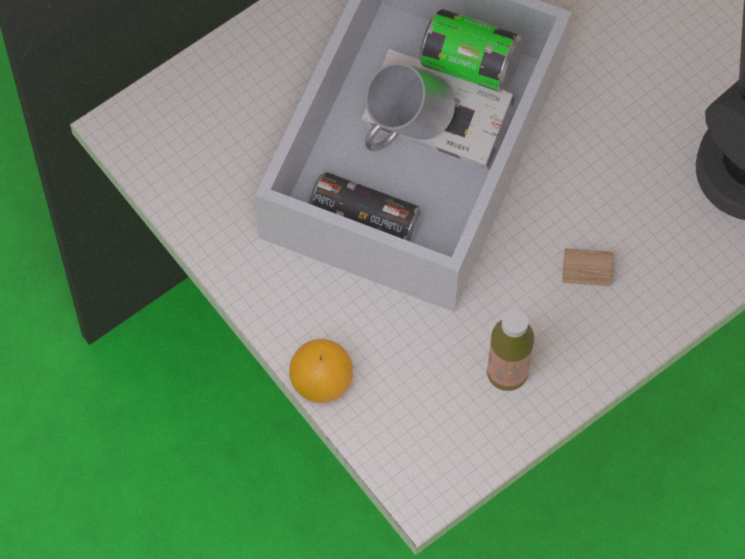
1. Measure the block @ (x=587, y=267) to the bottle @ (x=510, y=351), straight line. Use meters. A rough figure will do. Answer in JSON.
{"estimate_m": 0.2}
2. Quick one: depth of the point at (x=320, y=32) in meters? A rough figure will do. Answer in JSON.
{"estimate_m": 3.1}
3. What's the range from the camera to the block @ (x=587, y=267) in meters? A rough figure will do. Answer in JSON.
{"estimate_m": 2.9}
4. For this image, determine the depth of the point at (x=583, y=142). Use meters. A rough figure will do. Answer in JSON.
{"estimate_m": 3.0}
5. What distance separates the bottle @ (x=510, y=351) from the camera in meters? A rough figure will do. Answer in JSON.
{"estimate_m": 2.8}
6. depth from camera for the can @ (x=367, y=206)
Use meters. A rough figure will do. Answer in JSON.
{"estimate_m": 2.9}
